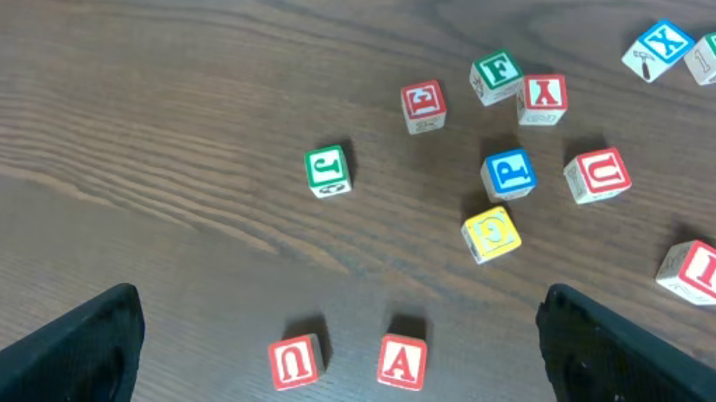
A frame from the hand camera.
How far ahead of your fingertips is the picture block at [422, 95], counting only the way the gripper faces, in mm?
That'd be 276mm.
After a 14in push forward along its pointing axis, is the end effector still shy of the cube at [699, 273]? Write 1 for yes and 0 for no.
0
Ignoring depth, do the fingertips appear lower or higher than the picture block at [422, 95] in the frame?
The fingertips are lower in the frame.
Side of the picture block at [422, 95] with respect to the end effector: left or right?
Right for the picture block at [422, 95].
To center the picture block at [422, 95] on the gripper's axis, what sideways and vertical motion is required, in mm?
Move the gripper 68mm right and 49mm down.
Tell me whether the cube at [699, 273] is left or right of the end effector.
Right.
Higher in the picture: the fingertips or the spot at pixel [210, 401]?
The fingertips are higher in the picture.
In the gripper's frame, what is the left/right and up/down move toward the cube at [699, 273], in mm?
Move the gripper 236mm right and 129mm down.
